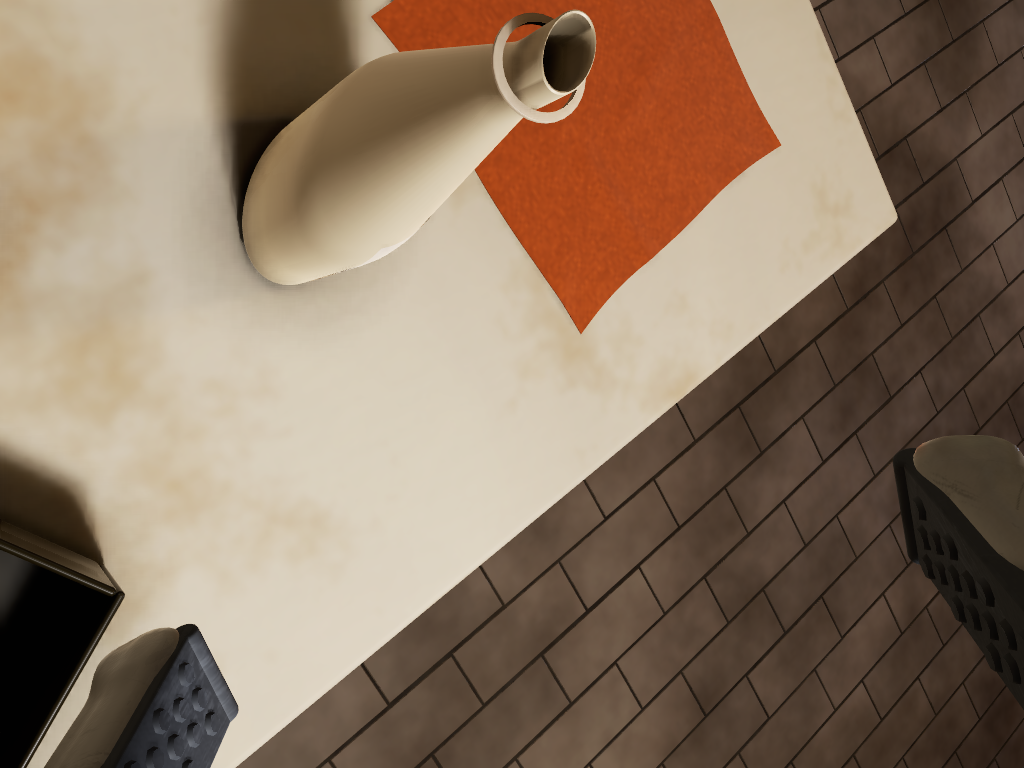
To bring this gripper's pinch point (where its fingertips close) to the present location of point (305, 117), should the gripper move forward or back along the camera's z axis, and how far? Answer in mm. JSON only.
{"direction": "forward", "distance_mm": 306}

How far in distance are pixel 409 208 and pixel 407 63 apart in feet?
0.185

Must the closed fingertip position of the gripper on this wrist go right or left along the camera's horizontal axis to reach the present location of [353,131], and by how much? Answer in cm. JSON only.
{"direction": "left", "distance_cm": 6.6}

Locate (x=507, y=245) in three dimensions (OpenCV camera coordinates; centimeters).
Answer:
(-0.3, -8.2, 57.0)

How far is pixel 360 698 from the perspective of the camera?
4.655ft

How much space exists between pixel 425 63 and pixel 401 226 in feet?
0.206

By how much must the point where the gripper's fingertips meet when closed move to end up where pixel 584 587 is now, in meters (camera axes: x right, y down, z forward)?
(0.118, 0.317, 1.488)

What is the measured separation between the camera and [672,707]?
5.599ft

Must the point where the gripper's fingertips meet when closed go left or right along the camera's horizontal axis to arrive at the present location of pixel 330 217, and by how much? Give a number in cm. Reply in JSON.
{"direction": "left", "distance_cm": 7.8}

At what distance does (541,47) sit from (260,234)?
0.223 metres

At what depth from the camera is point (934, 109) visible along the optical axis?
2.058 meters

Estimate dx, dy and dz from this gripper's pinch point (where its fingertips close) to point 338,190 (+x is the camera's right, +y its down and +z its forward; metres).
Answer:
(-0.073, -0.103, 0.251)

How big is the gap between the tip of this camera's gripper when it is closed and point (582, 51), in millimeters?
212

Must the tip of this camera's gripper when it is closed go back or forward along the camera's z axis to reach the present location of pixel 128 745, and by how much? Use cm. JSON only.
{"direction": "back", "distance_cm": 1.8}

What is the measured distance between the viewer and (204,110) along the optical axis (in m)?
0.484

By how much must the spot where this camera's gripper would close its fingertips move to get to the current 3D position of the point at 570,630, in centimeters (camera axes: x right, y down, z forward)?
(9.4, 38.6, 147.4)

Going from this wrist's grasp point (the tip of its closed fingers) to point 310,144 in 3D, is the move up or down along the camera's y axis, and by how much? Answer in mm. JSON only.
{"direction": "up", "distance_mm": 126}

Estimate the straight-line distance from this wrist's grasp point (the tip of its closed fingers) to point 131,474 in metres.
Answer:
0.390

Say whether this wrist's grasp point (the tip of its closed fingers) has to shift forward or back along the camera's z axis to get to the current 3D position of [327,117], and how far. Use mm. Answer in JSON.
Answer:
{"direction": "forward", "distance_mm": 268}

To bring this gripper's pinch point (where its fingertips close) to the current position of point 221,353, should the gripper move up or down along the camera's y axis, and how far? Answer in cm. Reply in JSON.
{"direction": "up", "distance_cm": 4.2}
